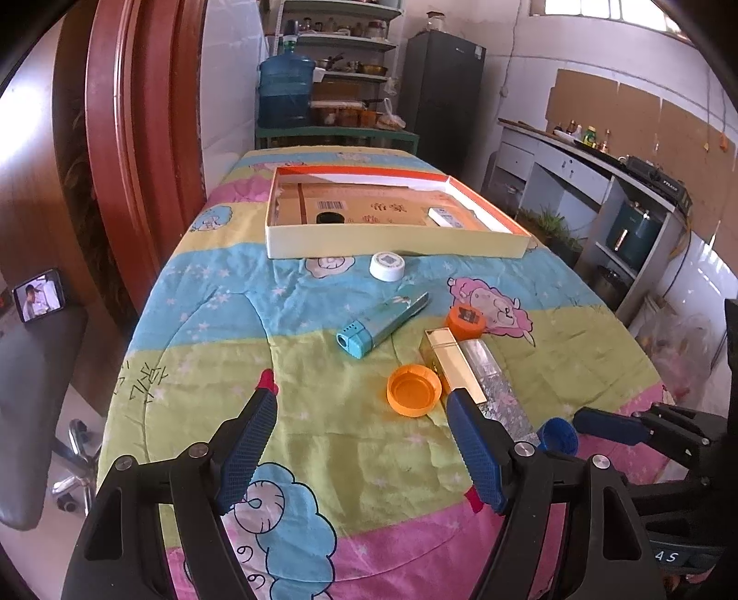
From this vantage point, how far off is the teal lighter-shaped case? 18.9 cm.
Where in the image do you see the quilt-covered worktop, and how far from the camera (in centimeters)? (221, 323), 18.4 cm
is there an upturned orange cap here Yes.
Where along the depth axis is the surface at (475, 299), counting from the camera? 23.8 cm.
